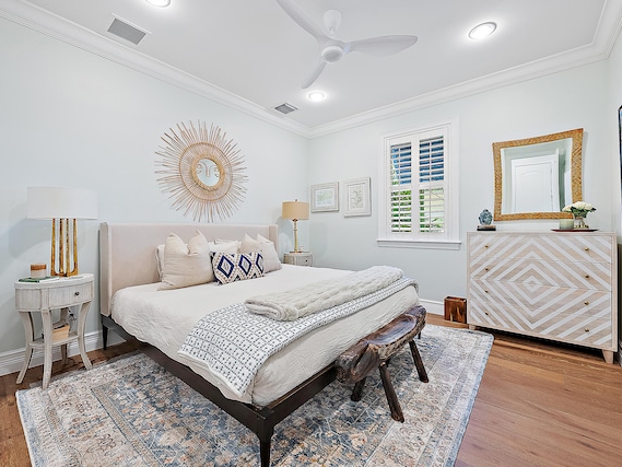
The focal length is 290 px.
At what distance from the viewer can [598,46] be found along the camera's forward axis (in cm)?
271

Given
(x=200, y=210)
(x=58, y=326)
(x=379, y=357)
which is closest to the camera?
(x=379, y=357)

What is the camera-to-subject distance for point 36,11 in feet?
7.22

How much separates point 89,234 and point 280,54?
243 cm

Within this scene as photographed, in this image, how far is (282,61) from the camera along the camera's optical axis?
2.93m

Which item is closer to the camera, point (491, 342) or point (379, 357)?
point (379, 357)

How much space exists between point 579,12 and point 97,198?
419 cm

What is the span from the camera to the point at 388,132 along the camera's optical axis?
4.07 metres

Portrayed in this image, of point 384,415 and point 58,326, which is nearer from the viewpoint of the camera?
point 384,415

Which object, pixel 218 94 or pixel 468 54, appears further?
pixel 218 94

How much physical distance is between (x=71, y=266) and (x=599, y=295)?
4.41m

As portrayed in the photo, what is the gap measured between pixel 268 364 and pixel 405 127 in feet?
11.9

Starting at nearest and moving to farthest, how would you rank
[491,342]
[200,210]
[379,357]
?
[379,357] → [491,342] → [200,210]

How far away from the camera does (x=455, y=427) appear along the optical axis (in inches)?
63.4

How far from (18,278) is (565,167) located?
4.92 meters

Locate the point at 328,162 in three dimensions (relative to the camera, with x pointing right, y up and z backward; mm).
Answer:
(276, 1142, -4720)

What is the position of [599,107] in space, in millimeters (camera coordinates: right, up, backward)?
(2695, 1175, -2810)

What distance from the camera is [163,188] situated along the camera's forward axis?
3.05 meters

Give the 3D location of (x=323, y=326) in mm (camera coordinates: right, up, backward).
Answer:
(63, -505, -1593)

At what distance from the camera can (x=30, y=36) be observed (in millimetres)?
2240

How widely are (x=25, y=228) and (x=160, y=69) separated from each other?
1921 millimetres

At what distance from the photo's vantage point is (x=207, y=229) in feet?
10.7

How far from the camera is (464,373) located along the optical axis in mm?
2199
